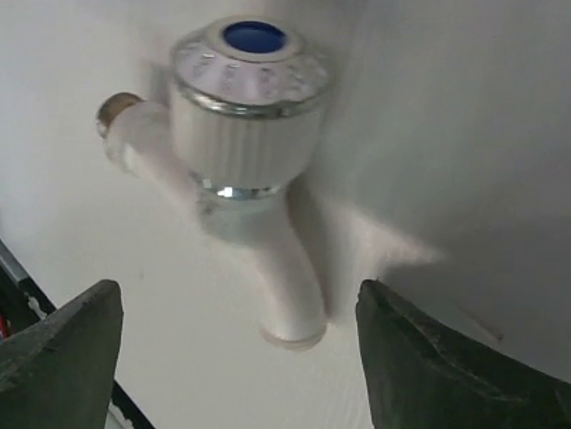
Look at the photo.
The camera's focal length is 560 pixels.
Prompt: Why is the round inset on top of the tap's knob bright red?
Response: It's blue, not red.

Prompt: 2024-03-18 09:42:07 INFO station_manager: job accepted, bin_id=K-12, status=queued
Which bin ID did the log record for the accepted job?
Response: The log recorded bin ID K-12.

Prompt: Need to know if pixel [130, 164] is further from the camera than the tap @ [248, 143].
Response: Yes

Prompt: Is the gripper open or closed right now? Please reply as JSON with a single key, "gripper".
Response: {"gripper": "open"}

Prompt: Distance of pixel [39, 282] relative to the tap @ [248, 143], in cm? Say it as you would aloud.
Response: Thirty-three centimetres

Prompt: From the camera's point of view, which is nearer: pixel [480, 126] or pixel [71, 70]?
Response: Pixel [480, 126]

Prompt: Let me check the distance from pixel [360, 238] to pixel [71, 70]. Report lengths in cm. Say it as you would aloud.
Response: Eighteen centimetres

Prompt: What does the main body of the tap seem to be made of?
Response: It seems to be made of plastic.

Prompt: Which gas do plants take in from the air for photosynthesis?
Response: Carbon dioxide.

